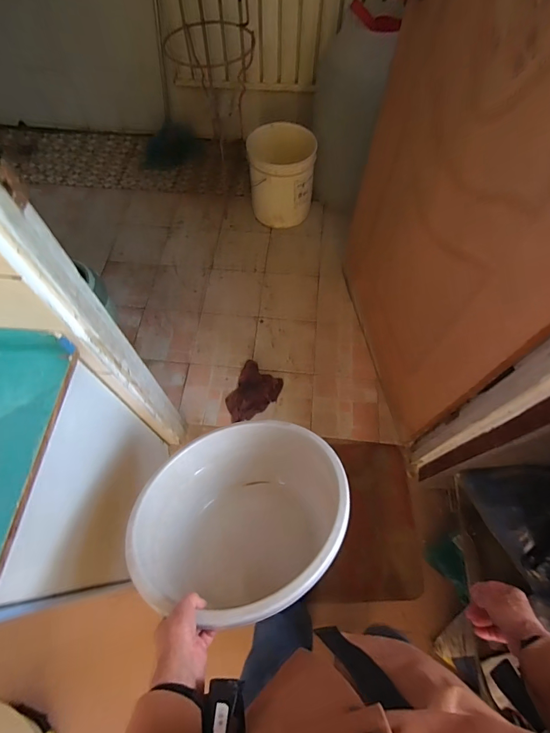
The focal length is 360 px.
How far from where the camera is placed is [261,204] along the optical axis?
165.3 centimetres

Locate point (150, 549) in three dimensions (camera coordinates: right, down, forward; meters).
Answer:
(-0.212, 0.311, 0.620)

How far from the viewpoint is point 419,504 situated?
119.0 cm

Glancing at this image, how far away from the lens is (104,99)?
2016 millimetres

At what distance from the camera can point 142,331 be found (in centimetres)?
151.5

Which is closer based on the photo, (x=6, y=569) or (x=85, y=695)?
(x=6, y=569)

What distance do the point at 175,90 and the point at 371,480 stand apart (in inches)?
78.40

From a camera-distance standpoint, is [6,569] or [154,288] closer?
[6,569]

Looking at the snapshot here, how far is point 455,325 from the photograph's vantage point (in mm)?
869

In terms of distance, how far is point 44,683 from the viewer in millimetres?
994

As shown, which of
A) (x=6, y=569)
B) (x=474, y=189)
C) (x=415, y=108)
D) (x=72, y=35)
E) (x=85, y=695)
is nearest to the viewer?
(x=6, y=569)

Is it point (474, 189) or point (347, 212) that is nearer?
point (474, 189)

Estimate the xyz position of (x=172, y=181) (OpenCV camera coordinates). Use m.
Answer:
(-0.543, -0.980, 1.928)

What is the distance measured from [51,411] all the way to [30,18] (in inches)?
87.94

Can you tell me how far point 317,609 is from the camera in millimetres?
1066

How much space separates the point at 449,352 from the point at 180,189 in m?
1.62

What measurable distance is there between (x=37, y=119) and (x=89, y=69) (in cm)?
42.5

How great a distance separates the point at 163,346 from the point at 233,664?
1109 millimetres

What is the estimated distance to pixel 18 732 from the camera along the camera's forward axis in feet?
2.71

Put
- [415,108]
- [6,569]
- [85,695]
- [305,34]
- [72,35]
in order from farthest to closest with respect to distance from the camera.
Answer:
[72,35]
[305,34]
[85,695]
[415,108]
[6,569]

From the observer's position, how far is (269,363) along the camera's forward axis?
1433 millimetres

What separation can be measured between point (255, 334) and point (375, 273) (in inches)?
21.16

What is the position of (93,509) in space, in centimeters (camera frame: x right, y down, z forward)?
(-40.4, 31.8, 80.9)
